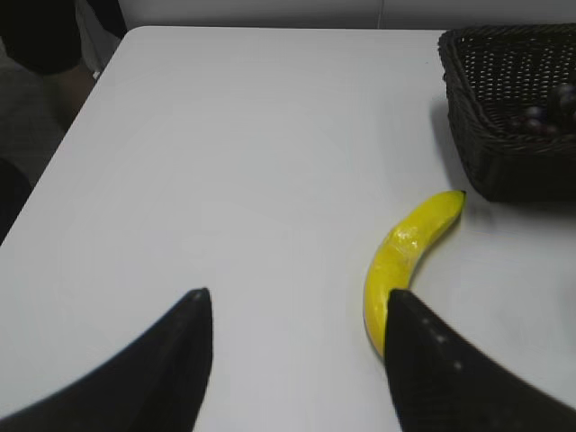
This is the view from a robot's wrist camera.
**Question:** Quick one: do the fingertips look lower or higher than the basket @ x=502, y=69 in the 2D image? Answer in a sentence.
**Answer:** In the 2D image, the fingertips appear lower than the basket @ x=502, y=69.

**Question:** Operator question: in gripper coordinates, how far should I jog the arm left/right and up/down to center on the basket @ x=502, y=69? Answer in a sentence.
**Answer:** The in-plane displacement from the gripper axis to the basket @ x=502, y=69 amounts to 218 mm to the right and 40 mm up.

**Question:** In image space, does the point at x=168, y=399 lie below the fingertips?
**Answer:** Yes.

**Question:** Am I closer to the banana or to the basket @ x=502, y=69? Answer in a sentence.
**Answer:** Of the banana and the basket, the manipulator's fingertips sit nearer to the banana.

